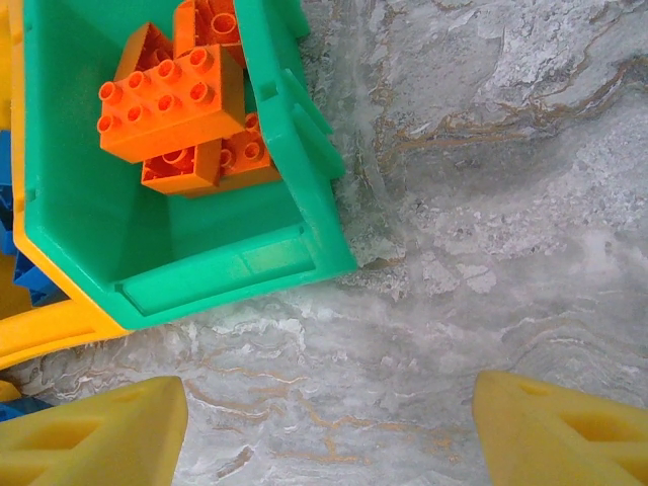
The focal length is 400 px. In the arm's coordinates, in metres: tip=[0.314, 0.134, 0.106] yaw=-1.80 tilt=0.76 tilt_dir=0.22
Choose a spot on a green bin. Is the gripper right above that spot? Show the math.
Green bin: pixel (204, 263)
Spot straight below the gripper: (408, 364)
Offset right in the picture ≈ -0.074 m
Offset up in the picture ≈ 0.044 m
Picture right, in the arm's axes = (cos(yaw), sin(yaw)) = (cos(-1.80), sin(-1.80)) = (-0.227, -0.974)
Picture up, in the arm's axes = (-sin(yaw), cos(yaw)) = (0.974, -0.227)
Move = offset right × picture right + offset up × picture up = -0.074 × (-0.227, -0.974) + 0.044 × (0.974, -0.227) = (0.060, 0.062) m
Target = tip + move = (0.314, 0.134) + (0.060, 0.062) = (0.374, 0.196) m
Length of the move = √(0.060² + 0.062²) = 0.086 m
Lined up (within 0.02 m)? 0.086 ≥ 0.02, so no
